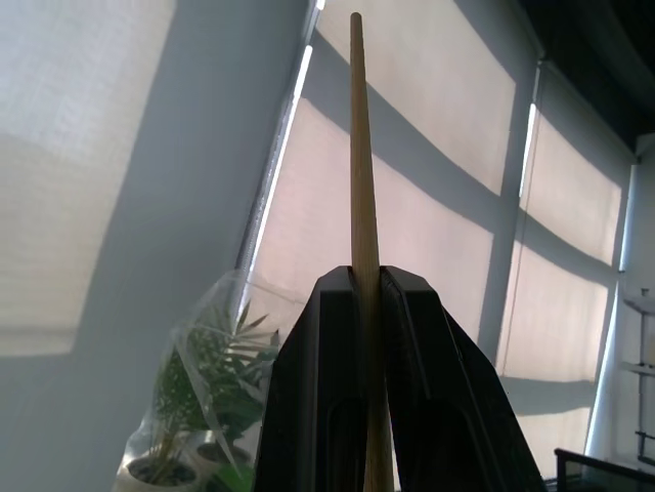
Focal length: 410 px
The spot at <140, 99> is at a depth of 715 millimetres.
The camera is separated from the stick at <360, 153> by 112 millimetres.
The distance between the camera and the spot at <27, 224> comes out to 588 millimetres.
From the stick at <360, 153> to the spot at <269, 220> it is 800 millimetres.
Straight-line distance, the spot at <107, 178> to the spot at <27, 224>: 139 millimetres.
